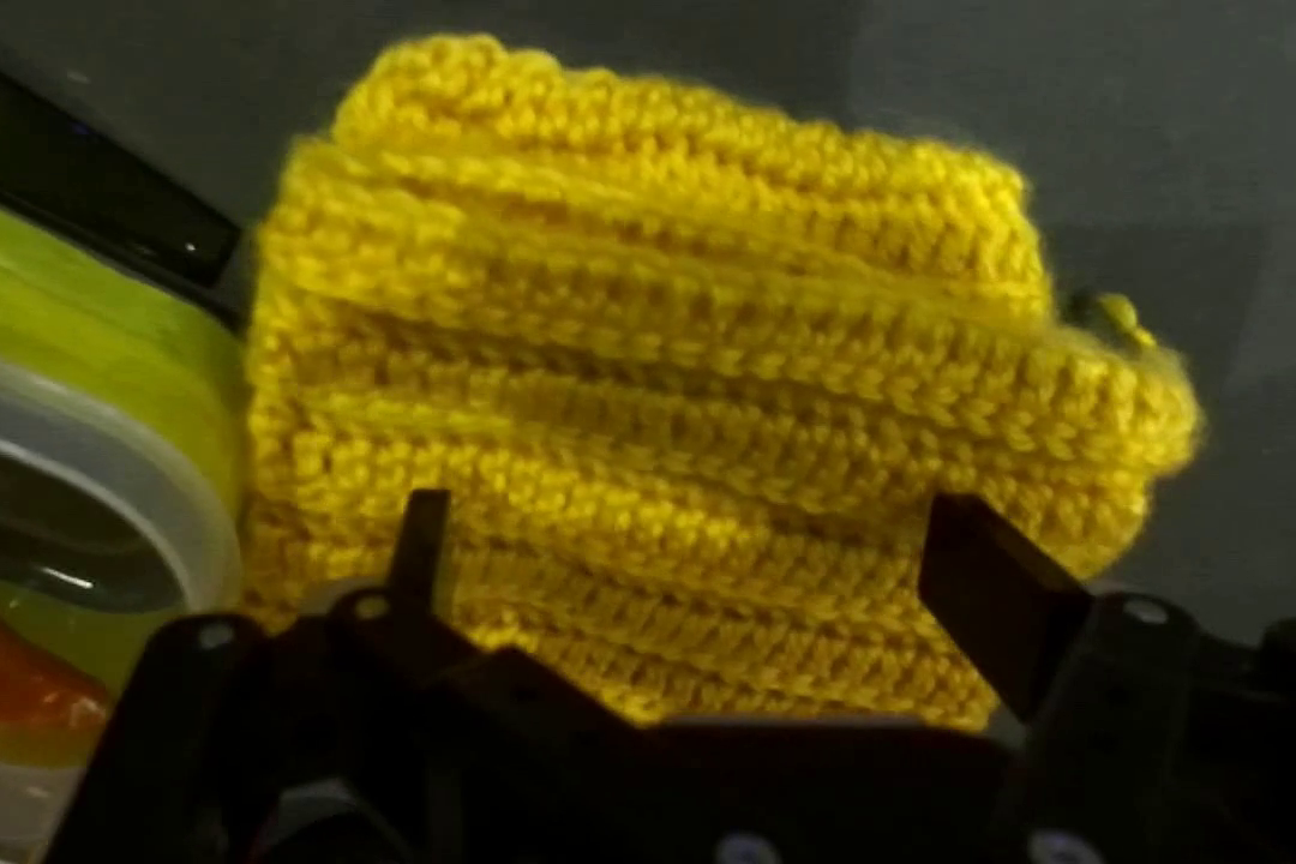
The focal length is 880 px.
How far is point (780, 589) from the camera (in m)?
0.171
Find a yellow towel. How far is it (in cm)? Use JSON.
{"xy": [671, 337], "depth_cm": 14.8}
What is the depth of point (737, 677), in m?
0.181
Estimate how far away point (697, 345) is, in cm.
14.9
